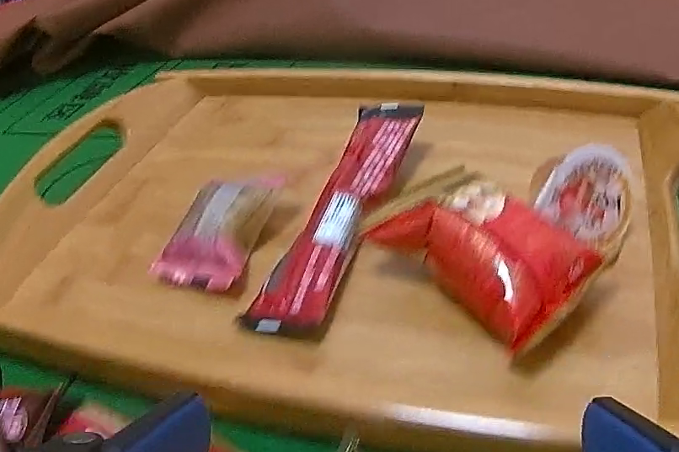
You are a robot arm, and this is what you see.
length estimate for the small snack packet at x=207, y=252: 2.2in
